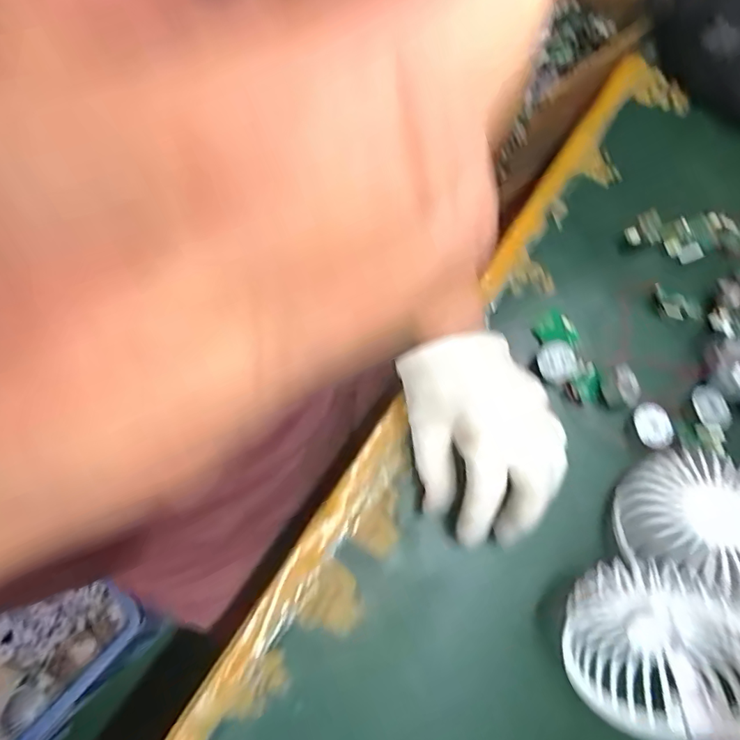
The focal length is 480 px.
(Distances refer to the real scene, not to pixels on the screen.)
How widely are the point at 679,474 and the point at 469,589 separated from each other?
23.7 centimetres

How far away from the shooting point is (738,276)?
355 millimetres

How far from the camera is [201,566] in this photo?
0.364 m

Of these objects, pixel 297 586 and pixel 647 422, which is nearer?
pixel 297 586

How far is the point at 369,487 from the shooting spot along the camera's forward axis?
0.983 ft

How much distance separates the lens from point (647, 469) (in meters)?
0.285

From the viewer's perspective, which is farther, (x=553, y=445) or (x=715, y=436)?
(x=715, y=436)

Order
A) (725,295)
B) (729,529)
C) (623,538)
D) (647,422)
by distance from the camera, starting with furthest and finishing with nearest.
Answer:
(725,295)
(647,422)
(623,538)
(729,529)

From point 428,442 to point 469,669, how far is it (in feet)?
0.839

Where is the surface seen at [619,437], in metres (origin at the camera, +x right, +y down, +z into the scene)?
(0.168, 0.045, 0.323)

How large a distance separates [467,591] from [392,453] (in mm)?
215

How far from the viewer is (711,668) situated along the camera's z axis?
0.834 ft

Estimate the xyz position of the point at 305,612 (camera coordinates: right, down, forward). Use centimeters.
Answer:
(-3.7, 13.9, 27.5)

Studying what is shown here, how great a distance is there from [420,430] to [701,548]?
0.158 meters

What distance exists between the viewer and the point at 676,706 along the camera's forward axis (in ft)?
0.833

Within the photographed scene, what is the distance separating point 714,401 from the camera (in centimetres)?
32.1

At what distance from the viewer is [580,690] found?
0.255 metres

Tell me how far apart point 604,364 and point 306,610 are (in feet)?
0.807

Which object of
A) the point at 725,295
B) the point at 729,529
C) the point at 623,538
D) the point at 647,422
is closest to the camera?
the point at 729,529

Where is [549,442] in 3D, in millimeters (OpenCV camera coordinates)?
(102, 42, 273)

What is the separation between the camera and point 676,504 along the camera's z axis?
26.7 centimetres

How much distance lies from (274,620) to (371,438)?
0.393 feet

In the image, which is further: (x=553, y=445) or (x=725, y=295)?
(x=725, y=295)
